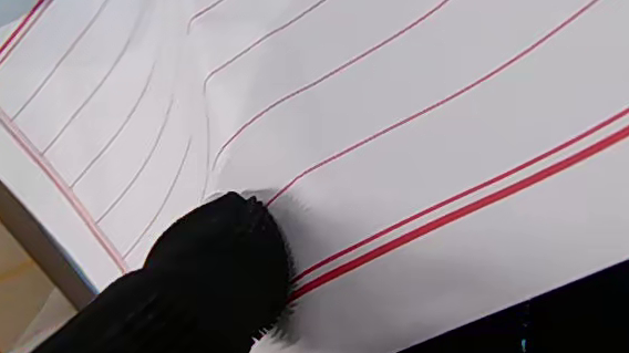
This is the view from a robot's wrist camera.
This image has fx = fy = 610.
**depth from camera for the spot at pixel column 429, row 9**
14.3 cm

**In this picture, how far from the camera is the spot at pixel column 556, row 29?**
12.6 cm

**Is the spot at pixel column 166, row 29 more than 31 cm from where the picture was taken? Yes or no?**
no

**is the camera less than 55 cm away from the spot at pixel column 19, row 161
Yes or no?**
yes

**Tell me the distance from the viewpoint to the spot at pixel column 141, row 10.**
20.5 cm

